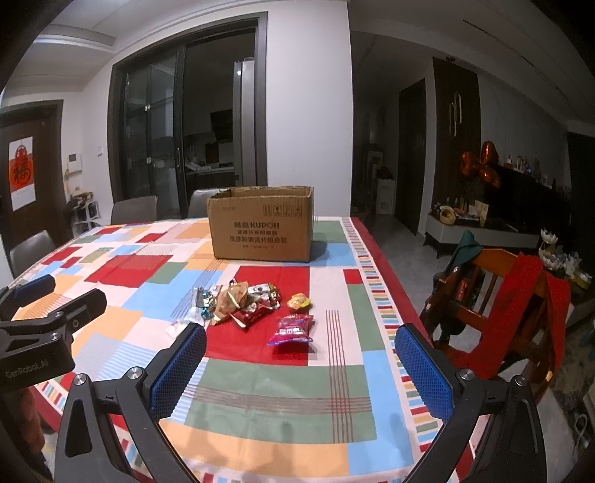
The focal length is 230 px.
What is the distance between the camera and the point at (242, 74)? Answer in m. Reply in plain English.
Along the camera's viewing axis, the point at (242, 74) is 1.38 metres out.
dist the point at (328, 324) to the point at (242, 74)? Answer in m. Reply in plain English.
The point at (242, 74) lies at a distance from the point at (328, 324) of about 1.95 metres.
Say whether the point at (440, 322) sits closer to the lens than the point at (208, 83) does. Write 1 for yes and 0 for no.
1
Please verify whether the lens is less than 5 metres from the point at (382, 197). Write 1 for yes and 0 for no.
1
How far back from the lens is the point at (201, 87)? Answer in m. Reply in plain English.
The distance between the camera and the point at (201, 87) comes out to 2.83 metres.
how far away is the point at (328, 324) from the camera in this shot
Answer in m. Reply in plain English.
From the lens, the point at (328, 324) is about 0.34 metres away.
How far does the camera sit from the point at (114, 339)? Answer in m. Reply in plain English.
The camera is separated from the point at (114, 339) by 0.27 metres.
What's the straight distance from the point at (440, 322) over to the point at (382, 197)? Answer in m. Reply in plain English.
Between the point at (440, 322) and the point at (382, 197), the distance is 3.29 metres.
